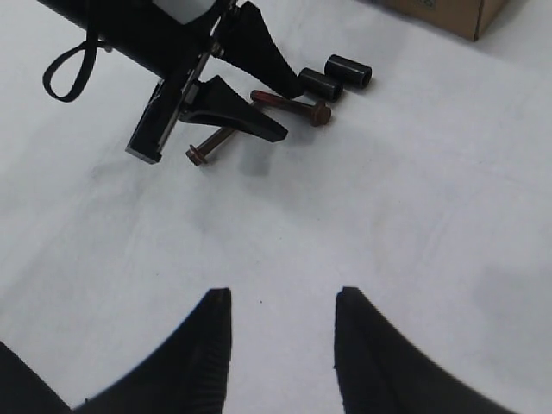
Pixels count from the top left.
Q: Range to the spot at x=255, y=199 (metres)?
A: Approx. 0.330 metres.
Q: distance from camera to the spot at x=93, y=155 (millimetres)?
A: Approx. 397 millimetres.
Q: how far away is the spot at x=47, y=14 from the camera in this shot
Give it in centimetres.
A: Approx. 48.8 centimetres.
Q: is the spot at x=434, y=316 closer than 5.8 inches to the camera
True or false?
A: False.
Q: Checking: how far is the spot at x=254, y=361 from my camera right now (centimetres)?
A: Approx. 29.0 centimetres.
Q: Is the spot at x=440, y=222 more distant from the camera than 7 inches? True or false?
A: True.
